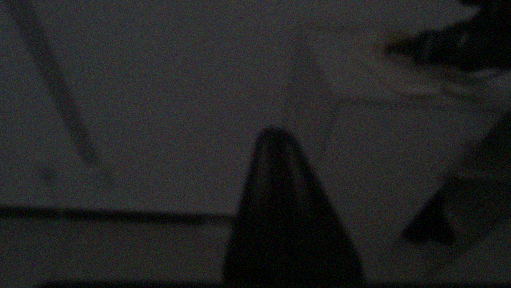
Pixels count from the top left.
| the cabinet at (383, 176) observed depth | 16.3 inches |
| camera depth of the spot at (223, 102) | 25.0 inches |
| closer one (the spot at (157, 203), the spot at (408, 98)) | The spot at (408, 98) |
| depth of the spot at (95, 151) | 28.9 inches |
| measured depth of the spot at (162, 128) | 26.9 inches |
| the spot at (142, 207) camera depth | 35.9 inches |
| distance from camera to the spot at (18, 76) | 23.0 inches |
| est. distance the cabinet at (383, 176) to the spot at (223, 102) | 15.3 inches |
